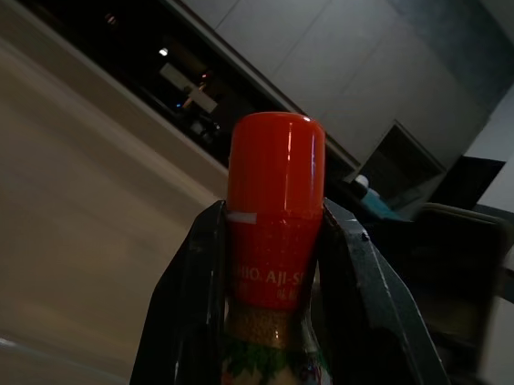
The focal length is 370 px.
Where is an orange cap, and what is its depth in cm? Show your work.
Position in the image: (277, 152)
Endpoints: (273, 214), (281, 113)
Size in the image = √((281 − 273)² + (214 − 113)²) = 101 px
True size ≈ 2.6 cm
Depth = focal length × true size / size in the image = 370 × 2.6 / 101 = 9.5 cm
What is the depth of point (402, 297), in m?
0.07
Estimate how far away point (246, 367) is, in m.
0.09
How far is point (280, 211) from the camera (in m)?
0.09
